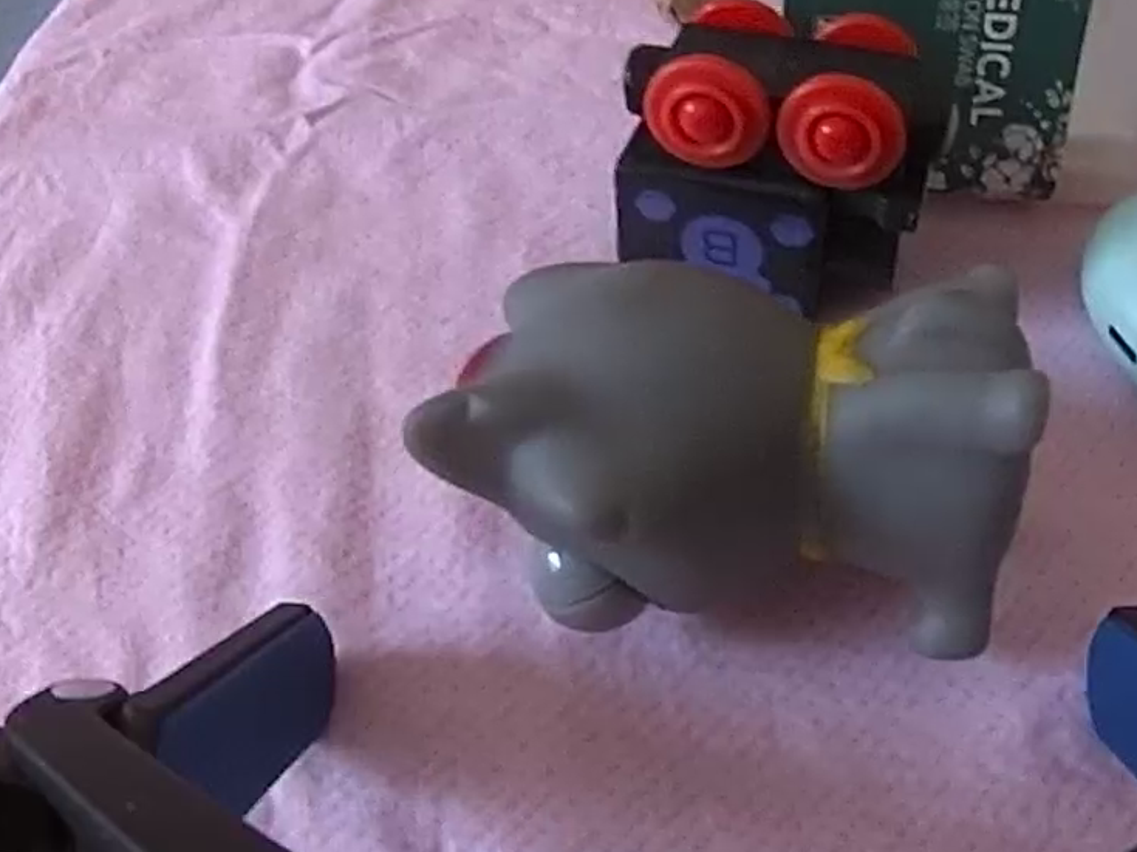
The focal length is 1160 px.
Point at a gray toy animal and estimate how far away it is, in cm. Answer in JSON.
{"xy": [743, 452], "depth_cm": 13.3}
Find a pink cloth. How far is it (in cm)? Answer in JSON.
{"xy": [186, 234], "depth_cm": 22.3}
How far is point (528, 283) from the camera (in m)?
0.15
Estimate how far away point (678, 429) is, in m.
0.13
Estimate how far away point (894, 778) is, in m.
0.14
